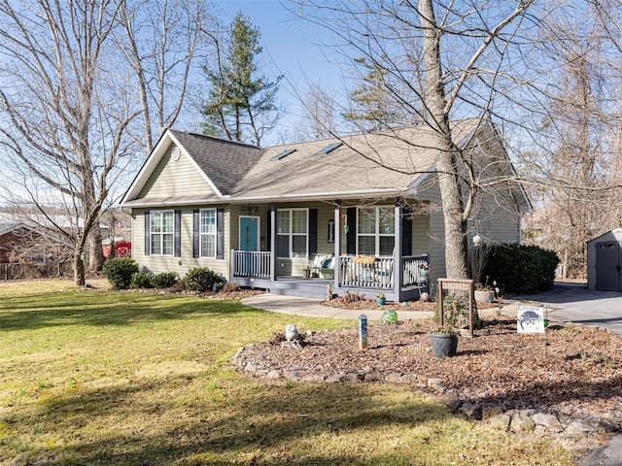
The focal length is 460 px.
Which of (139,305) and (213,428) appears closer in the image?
(213,428)

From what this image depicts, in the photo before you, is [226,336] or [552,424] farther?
[226,336]

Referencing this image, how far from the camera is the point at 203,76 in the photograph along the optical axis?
30547 mm

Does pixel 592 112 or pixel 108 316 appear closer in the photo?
pixel 592 112

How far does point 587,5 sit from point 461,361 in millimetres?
5618

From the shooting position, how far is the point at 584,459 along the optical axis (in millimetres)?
3609

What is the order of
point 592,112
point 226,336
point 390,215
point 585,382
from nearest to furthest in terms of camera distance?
1. point 585,382
2. point 592,112
3. point 226,336
4. point 390,215

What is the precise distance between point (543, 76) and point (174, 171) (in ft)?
45.5

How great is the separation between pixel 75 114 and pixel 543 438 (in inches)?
716

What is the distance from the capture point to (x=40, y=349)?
24.7 ft

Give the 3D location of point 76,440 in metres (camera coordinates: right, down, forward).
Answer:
(-2.06, 1.82, 4.07)

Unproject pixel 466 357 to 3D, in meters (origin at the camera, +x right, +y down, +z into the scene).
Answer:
(2.08, 1.67, 6.18)

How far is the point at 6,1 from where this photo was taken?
19406 millimetres

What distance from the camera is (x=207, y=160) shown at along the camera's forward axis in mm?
16719

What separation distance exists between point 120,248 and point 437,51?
2421cm

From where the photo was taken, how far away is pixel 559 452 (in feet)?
12.2

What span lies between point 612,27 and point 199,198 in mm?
12207

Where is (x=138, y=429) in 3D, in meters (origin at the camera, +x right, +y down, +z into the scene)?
(-1.58, 1.80, 4.24)

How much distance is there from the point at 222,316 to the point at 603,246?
39.9 ft

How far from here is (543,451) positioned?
3.73m

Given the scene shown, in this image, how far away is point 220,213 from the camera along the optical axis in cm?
1562

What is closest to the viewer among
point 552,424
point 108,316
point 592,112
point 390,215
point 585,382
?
point 552,424

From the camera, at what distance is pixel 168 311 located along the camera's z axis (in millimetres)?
11461
